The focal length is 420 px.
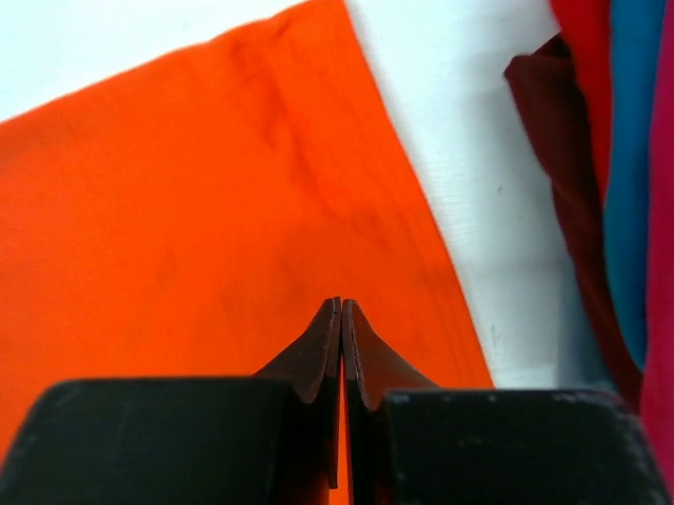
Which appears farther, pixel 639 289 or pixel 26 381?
pixel 26 381

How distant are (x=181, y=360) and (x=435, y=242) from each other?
165 millimetres

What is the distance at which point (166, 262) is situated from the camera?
241 mm

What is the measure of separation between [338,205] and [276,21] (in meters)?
0.112

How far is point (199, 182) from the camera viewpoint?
239mm

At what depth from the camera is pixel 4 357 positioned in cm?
24.5

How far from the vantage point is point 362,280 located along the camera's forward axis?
0.794ft

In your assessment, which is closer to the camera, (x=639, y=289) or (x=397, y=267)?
(x=639, y=289)

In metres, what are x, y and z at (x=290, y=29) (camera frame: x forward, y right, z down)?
(0.235, -0.032, -0.131)

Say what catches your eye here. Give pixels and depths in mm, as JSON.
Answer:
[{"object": "cloth", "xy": [191, 210], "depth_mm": 240}]

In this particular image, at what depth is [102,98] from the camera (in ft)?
0.780

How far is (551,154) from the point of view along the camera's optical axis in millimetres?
192

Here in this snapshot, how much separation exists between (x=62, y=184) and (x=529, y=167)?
273 mm

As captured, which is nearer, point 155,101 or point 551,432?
point 551,432

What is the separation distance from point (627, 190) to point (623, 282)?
0.037m

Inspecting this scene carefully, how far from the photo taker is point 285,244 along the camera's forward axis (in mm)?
240

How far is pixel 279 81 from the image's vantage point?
23.5 centimetres

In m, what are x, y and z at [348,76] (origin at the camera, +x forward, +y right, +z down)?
(0.237, 0.001, -0.105)
